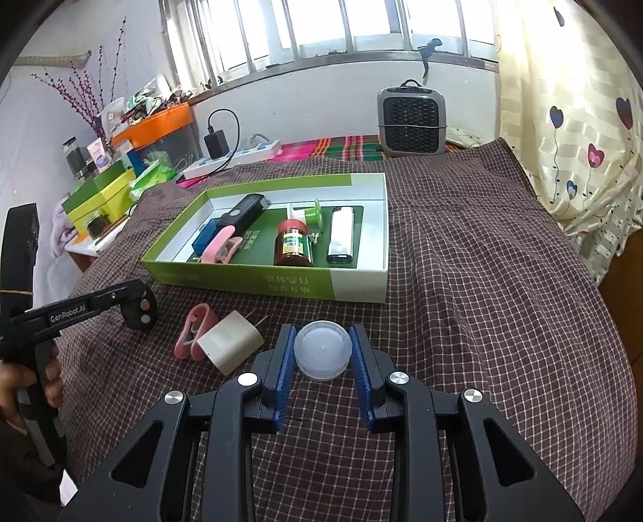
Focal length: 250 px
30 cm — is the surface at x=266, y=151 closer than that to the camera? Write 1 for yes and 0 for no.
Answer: 0
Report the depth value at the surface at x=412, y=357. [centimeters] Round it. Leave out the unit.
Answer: 14
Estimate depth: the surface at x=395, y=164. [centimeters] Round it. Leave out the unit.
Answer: 34
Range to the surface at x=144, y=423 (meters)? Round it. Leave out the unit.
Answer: 0.05
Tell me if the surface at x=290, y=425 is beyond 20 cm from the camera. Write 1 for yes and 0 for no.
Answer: 0
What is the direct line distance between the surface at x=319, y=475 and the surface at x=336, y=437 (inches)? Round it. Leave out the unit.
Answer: 1
